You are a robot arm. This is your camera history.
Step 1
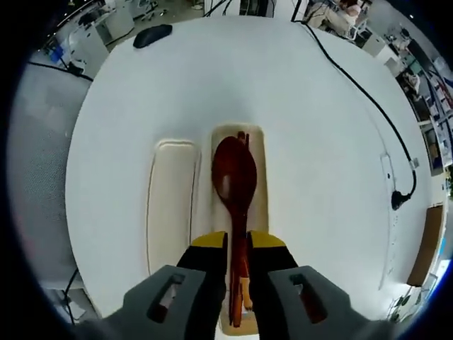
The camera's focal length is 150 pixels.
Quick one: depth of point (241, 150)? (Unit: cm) 12.6cm.
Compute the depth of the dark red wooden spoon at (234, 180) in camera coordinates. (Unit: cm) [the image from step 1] 12.2cm.
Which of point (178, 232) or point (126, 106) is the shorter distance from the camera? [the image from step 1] Point (178, 232).
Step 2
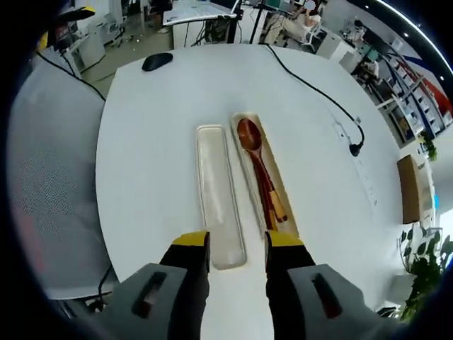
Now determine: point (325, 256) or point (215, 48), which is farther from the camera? Point (215, 48).
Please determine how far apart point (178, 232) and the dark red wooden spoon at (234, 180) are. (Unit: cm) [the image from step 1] 8.0cm.
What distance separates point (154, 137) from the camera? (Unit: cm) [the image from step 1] 15.9cm.
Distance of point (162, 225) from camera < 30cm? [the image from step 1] Yes.
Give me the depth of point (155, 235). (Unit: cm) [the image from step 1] 13.1cm.
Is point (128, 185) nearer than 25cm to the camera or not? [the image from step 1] Yes.
